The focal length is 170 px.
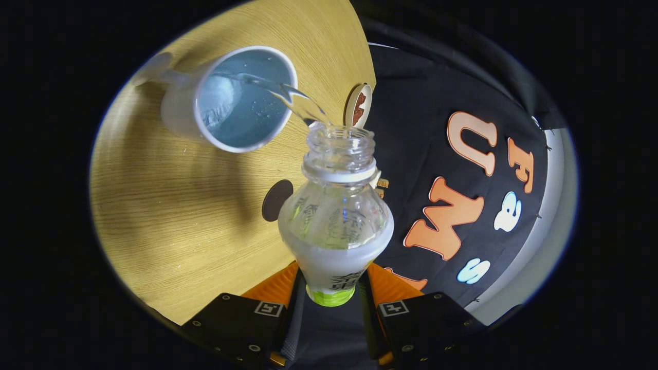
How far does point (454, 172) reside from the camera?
0.60 m

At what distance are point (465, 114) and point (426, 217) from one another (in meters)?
0.64

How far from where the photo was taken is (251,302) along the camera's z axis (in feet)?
0.21

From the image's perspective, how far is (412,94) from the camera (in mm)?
651

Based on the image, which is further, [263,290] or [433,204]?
[433,204]

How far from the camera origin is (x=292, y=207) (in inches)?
3.28

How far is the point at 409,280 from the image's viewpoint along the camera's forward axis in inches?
26.55

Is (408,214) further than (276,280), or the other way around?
(408,214)

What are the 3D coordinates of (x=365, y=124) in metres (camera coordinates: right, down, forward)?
(0.149, -0.361, 0.724)

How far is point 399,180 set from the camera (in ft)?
2.23

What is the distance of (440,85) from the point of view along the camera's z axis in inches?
23.35

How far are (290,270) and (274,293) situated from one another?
1.43 inches

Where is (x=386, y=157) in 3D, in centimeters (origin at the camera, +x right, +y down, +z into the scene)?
(22.7, -17.1, 69.5)

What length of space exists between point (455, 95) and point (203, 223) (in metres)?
1.14

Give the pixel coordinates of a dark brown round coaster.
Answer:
(275, 199)

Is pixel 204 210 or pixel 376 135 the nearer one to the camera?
pixel 204 210

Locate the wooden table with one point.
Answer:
(169, 216)

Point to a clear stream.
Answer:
(288,95)

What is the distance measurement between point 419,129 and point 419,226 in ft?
1.64

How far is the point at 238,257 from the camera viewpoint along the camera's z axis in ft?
0.99
